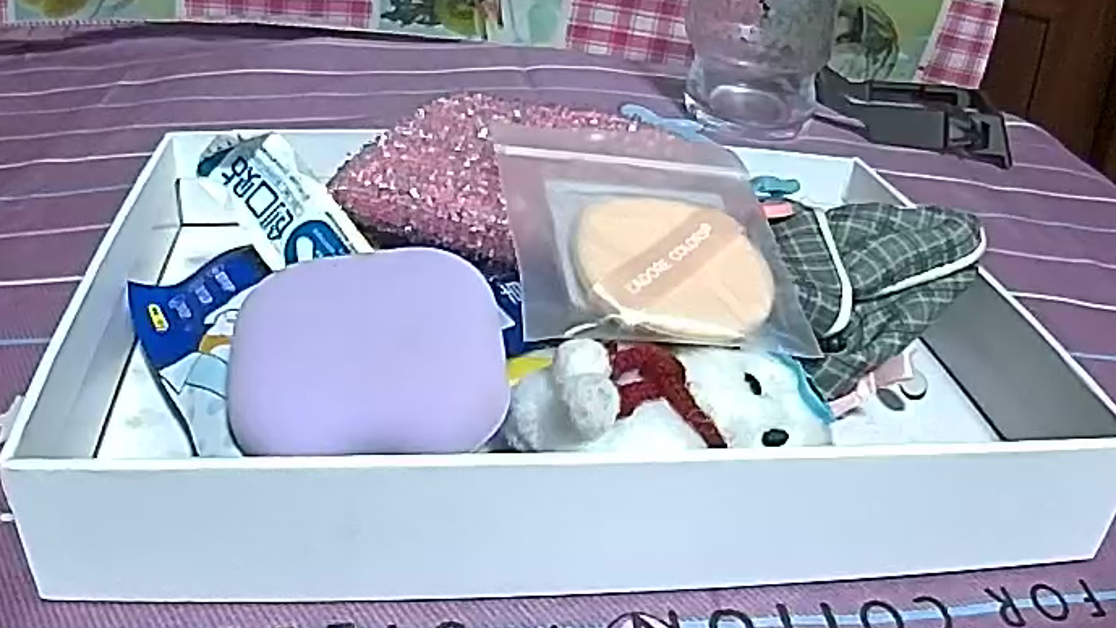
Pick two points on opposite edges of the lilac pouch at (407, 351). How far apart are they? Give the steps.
Physical span: about 6.2 cm
Opposite edges: (231, 354), (503, 350)
Span in the image = sqrt((503 - 231)^2 + (354 - 350)^2) = 272 px
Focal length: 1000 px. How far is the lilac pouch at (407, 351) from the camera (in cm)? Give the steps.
Depth = focal length * physical span / span in the image = 1000 * 6.2 / 272 = 22.8 cm
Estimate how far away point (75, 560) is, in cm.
20.1
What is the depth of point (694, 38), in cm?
48.1
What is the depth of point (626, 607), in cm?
21.4
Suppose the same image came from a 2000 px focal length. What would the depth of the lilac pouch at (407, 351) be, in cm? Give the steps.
Depth = focal length * physical span / span in the image = 2000 * 6.2 / 272 = 45.6 cm
